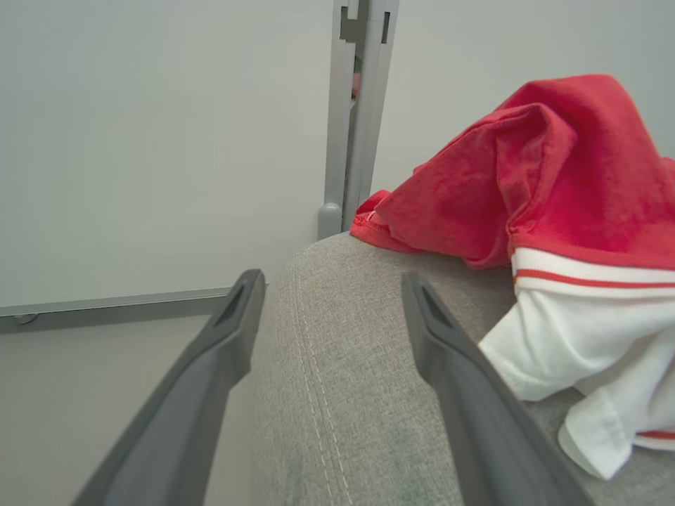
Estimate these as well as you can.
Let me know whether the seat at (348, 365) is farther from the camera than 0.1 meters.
Yes

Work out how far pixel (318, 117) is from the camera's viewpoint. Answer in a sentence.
Looking through the camera, pixel (318, 117) is about 51.2 centimeters away.

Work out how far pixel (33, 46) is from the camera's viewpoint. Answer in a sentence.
The distance from the camera to pixel (33, 46) is 39.1 centimeters.

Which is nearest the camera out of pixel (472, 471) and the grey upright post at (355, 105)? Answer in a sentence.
Between pixel (472, 471) and the grey upright post at (355, 105), the one that comes first in depth is pixel (472, 471).

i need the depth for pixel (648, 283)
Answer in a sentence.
Pixel (648, 283) sits 11.9 centimeters from the camera.

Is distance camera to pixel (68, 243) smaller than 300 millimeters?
No

